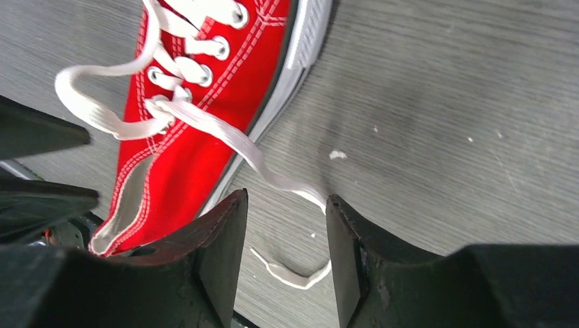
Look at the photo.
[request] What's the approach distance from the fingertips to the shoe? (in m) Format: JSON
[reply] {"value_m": 0.042}
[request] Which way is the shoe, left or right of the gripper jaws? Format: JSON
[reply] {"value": "left"}
